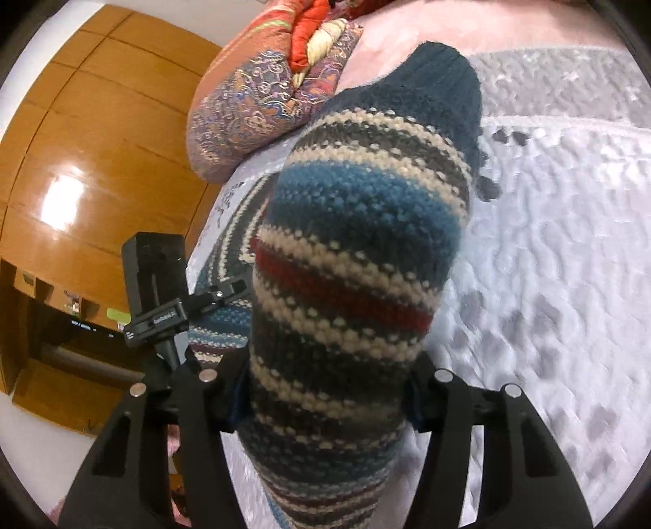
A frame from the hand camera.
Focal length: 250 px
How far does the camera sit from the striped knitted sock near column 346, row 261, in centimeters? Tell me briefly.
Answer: Depth: 7.8 centimetres.
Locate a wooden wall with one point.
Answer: There isn't a wooden wall in this view.
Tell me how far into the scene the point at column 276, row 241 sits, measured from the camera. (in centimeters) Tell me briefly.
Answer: Its depth is about 9.2 centimetres.
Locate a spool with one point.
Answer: I'd need a view that shows the spool, and this one doesn't.
